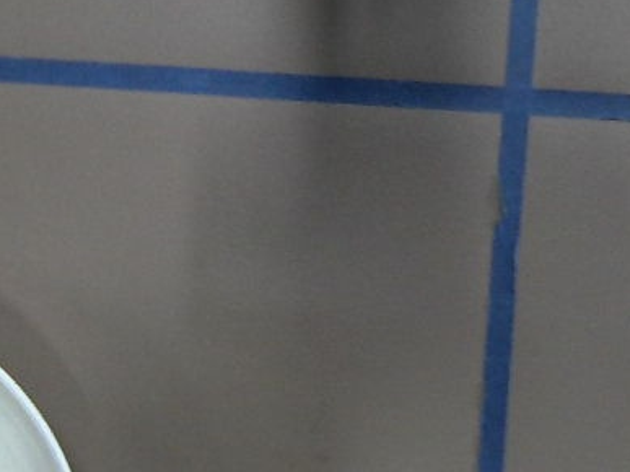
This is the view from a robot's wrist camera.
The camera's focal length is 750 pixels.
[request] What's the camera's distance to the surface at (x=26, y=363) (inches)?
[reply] 11.6 in.
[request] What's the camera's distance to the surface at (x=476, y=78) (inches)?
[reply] 11.0 in.
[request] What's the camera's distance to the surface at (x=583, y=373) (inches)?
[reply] 10.7 in.
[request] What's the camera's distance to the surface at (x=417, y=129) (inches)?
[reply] 11.1 in.
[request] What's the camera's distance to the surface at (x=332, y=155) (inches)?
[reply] 11.2 in.
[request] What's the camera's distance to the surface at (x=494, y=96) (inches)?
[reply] 11.0 in.
